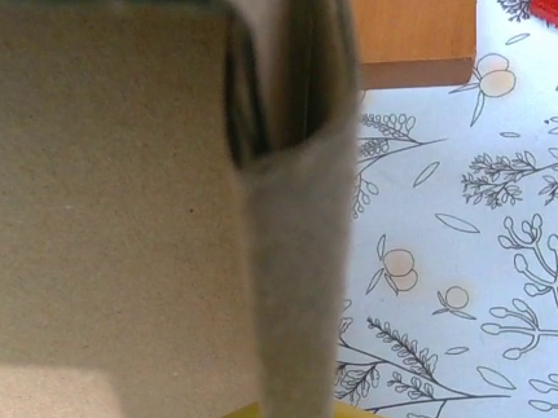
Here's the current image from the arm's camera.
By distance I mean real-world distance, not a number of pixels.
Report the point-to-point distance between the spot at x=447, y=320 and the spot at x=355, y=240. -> around 37 millimetres
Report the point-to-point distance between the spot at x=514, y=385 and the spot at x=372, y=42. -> around 111 millimetres
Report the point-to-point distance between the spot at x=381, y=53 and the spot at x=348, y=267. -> around 67 millimetres
